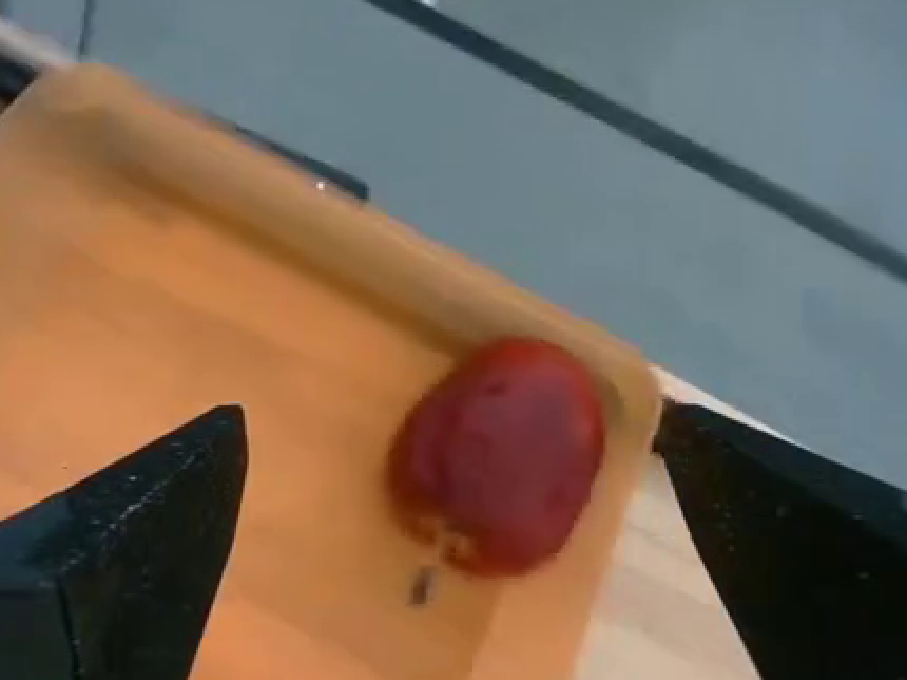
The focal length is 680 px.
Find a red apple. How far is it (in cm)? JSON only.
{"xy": [498, 452], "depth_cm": 23.8}
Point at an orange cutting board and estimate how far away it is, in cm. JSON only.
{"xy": [91, 309], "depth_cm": 28.9}
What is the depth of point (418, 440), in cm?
25.3
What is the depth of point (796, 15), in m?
1.659
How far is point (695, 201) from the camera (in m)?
1.380
